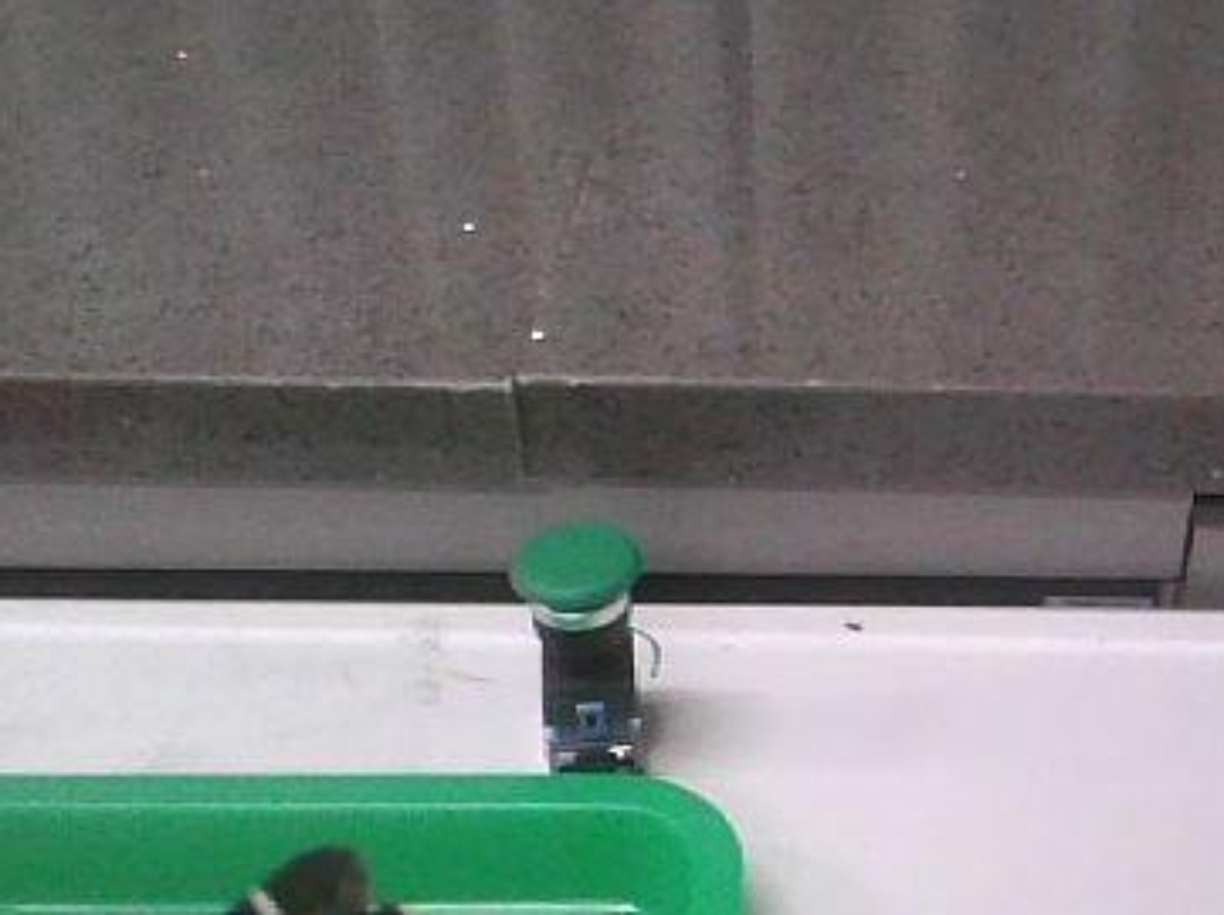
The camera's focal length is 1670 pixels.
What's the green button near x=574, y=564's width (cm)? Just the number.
3.6
